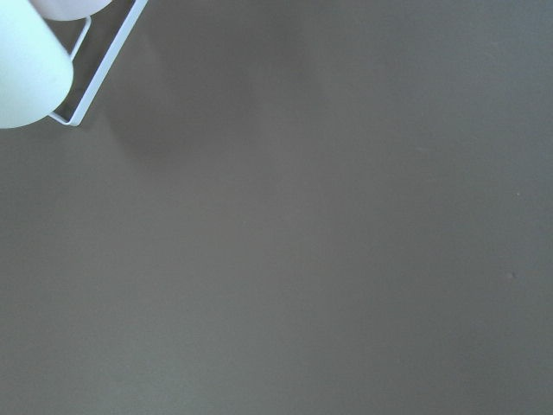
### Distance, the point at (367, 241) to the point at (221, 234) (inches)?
around 4.9 inches

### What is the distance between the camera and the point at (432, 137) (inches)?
around 13.1 inches

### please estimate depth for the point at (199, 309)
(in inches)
around 14.0 inches

